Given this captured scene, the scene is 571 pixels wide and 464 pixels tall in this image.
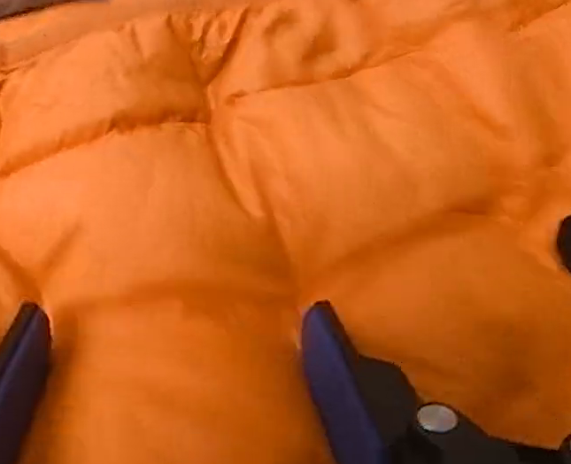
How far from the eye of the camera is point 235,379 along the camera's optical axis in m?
0.10

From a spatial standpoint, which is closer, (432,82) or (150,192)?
(150,192)

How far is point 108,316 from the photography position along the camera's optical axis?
0.11 m

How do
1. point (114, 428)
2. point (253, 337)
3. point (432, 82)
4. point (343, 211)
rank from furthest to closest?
point (432, 82) > point (343, 211) > point (253, 337) > point (114, 428)

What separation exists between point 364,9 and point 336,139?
5.9 centimetres

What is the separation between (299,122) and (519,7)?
0.12 m

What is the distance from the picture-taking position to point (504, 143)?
0.15m

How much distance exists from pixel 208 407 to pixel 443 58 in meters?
0.13

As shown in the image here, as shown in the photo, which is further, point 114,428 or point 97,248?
point 97,248

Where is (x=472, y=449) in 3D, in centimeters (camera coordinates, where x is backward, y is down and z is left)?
(-7.3, 3.2, -2.9)

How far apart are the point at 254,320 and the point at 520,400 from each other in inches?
2.50

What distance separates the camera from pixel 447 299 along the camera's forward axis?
4.88 inches

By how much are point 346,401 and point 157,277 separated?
0.153ft

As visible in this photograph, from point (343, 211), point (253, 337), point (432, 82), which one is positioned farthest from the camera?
point (432, 82)

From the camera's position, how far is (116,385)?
0.10m

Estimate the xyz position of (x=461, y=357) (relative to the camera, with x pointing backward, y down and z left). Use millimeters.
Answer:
(-116, 28, -40)

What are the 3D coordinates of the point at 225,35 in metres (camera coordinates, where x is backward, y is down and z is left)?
(-0.151, -0.057, 0.016)

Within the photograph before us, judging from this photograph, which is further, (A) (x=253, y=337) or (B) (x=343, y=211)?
(B) (x=343, y=211)

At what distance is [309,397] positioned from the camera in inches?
4.10

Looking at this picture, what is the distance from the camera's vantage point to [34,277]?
11.0 cm

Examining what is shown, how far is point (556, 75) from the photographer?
0.17 meters

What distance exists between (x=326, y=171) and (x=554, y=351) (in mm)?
73

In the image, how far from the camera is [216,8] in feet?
0.51
